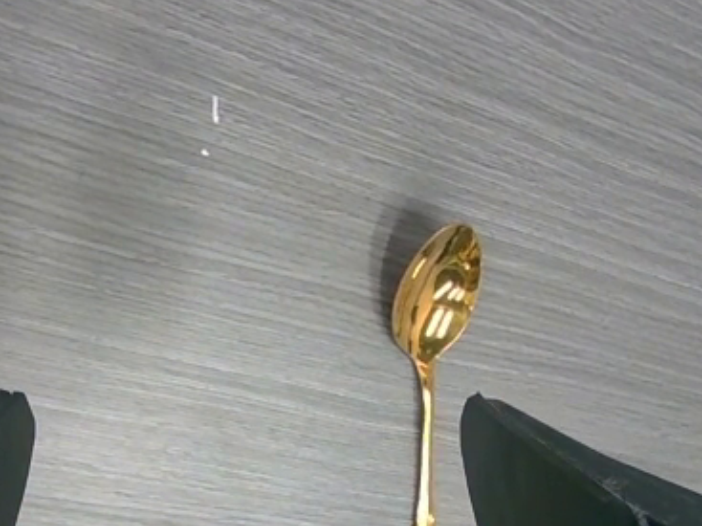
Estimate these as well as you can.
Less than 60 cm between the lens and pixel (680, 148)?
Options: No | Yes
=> Yes
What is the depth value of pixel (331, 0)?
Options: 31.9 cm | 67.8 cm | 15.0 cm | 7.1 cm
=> 31.9 cm
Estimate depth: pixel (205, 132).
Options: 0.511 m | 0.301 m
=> 0.301 m
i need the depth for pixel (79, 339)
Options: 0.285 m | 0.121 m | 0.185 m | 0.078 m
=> 0.285 m
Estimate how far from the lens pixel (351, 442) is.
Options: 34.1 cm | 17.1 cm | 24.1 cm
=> 34.1 cm
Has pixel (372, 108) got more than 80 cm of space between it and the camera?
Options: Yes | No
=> No
